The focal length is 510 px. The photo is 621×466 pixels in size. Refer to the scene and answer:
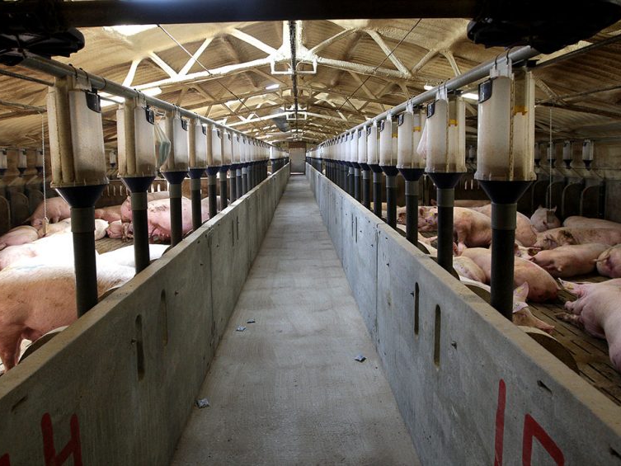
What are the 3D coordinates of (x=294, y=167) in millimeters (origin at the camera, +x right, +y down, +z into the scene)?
(-1668, -6634, 50944)

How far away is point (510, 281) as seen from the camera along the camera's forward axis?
9.77 ft

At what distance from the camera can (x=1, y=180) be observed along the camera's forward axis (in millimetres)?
13753

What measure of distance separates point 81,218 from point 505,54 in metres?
2.57

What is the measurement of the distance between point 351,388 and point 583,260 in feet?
19.6

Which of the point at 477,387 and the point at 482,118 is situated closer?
the point at 477,387

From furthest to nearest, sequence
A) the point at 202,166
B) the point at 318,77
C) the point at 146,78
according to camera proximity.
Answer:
the point at 318,77 > the point at 146,78 > the point at 202,166

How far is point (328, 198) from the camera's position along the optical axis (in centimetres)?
1143

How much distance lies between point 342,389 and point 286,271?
4009 millimetres

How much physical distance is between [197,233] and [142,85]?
6.82m

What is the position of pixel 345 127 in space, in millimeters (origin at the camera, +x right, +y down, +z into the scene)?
(1876, -5600, 26939)

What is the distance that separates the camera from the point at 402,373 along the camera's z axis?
3.60m

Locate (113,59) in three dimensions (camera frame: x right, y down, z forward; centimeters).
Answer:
(-354, -311, 902)

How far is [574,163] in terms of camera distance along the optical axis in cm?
1423

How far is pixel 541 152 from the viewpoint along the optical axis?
1537 cm

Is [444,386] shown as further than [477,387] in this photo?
Yes

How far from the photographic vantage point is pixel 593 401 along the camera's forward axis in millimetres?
1428

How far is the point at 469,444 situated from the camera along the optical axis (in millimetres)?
2199

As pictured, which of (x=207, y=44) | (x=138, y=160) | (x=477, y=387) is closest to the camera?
(x=477, y=387)

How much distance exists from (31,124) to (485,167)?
12700 millimetres

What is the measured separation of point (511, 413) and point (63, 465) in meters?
1.55

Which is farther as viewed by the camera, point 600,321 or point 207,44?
point 207,44

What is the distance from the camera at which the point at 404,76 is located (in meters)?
10.3
